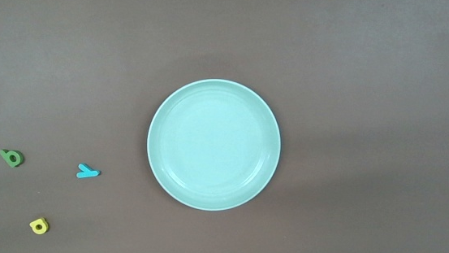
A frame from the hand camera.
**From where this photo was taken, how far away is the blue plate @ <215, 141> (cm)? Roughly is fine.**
I'd estimate 49 cm.

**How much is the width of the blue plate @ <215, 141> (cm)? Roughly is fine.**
Approximately 20 cm.

